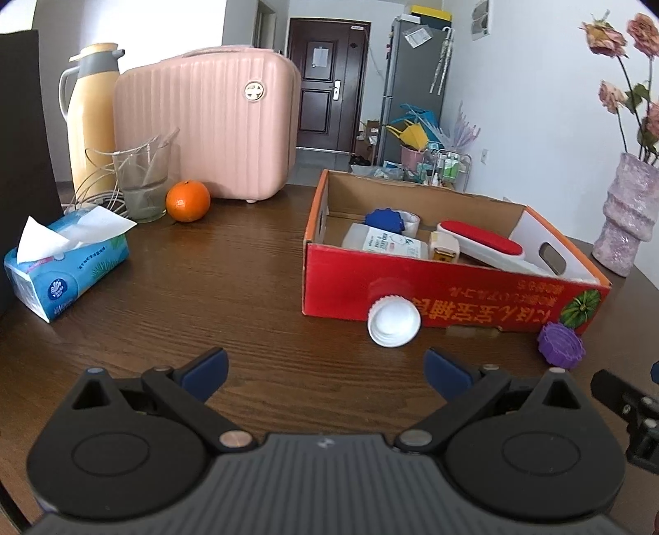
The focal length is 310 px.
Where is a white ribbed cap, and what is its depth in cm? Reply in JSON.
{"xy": [394, 319], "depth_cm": 24.1}
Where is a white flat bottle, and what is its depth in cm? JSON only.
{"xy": [387, 243], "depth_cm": 29.9}
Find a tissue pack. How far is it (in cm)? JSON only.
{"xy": [66, 264], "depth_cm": 22.1}
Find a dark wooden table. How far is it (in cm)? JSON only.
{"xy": [230, 296], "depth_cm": 28.0}
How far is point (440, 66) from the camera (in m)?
2.304
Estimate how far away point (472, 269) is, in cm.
22.6
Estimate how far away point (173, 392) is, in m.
0.075
